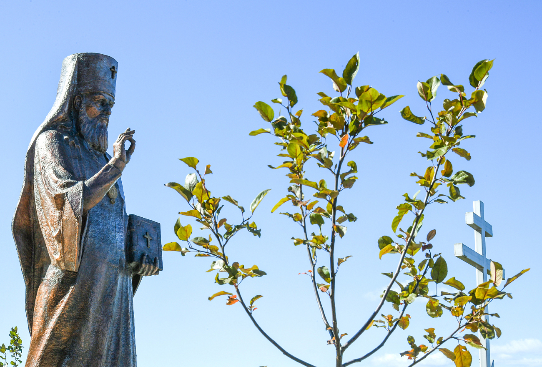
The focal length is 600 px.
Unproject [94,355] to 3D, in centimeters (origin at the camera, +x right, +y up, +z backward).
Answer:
(-104, -101, -355)

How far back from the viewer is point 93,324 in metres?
3.59

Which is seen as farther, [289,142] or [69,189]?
[69,189]

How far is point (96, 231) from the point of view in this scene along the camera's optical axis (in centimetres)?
373

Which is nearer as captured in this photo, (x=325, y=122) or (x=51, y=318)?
(x=325, y=122)

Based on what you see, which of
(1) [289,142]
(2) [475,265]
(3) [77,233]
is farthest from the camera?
(2) [475,265]

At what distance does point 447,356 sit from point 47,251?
241 cm

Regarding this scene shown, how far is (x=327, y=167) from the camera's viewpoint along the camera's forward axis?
2686mm

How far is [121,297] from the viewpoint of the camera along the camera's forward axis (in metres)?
3.87

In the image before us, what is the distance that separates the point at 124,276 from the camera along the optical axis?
3.89m

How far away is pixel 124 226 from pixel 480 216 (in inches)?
207

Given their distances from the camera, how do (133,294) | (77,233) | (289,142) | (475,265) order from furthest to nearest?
(475,265), (133,294), (77,233), (289,142)

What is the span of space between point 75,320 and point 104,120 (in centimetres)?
134

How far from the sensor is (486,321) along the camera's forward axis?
2.66 metres

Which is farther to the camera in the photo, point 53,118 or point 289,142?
point 53,118

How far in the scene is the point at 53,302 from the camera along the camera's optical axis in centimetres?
353

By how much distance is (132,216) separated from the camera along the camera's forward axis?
4.06m

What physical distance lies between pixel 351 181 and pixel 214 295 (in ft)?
2.70

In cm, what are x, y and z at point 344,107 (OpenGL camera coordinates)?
(33, 34, -269)

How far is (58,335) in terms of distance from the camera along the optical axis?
11.4ft

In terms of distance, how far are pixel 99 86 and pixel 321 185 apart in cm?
201

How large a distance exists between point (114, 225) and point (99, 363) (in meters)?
0.85

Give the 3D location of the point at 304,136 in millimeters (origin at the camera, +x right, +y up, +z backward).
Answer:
(149, 209, -2707)
